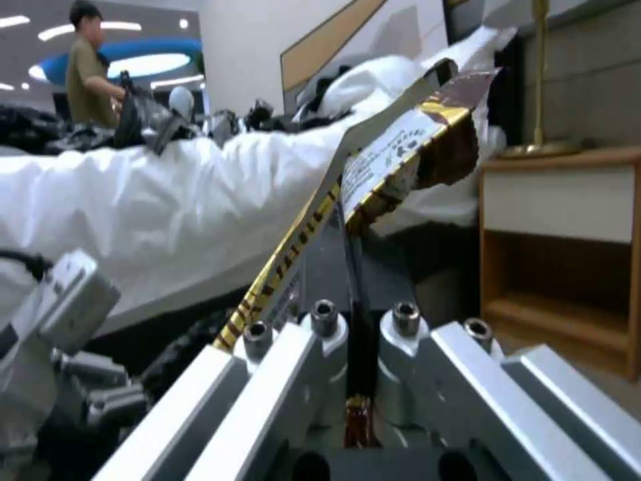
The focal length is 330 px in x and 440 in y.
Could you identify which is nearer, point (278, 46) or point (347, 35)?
point (347, 35)

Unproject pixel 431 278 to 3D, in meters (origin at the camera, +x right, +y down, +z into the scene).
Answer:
(0.335, 0.087, 0.991)

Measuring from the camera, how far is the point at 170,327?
1.898 feet

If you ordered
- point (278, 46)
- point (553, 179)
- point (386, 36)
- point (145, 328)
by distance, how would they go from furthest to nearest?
point (278, 46) → point (386, 36) → point (553, 179) → point (145, 328)

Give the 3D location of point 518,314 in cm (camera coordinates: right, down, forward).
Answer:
(60.9, 17.2, 100.1)

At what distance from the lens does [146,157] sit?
527mm

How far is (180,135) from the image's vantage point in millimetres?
587

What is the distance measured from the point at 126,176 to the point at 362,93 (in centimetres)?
64.2

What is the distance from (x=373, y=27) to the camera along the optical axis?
1553 millimetres

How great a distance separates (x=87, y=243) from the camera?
1.538ft

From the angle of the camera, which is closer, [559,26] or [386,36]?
[559,26]

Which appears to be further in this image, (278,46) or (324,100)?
(278,46)

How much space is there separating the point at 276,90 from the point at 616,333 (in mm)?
2262

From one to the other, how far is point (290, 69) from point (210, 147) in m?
1.838

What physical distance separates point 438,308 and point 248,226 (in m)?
0.692

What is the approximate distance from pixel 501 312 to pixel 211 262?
909 mm

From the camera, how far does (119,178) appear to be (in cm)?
49.8

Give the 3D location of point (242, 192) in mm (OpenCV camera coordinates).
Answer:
(-145, -66, 590)

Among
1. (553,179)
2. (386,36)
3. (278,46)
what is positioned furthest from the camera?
(278,46)

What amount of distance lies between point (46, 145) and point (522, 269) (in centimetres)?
137.0

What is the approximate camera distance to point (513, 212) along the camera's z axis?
0.916 m

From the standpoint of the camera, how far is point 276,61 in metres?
2.438

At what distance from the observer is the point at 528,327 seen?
0.970 metres
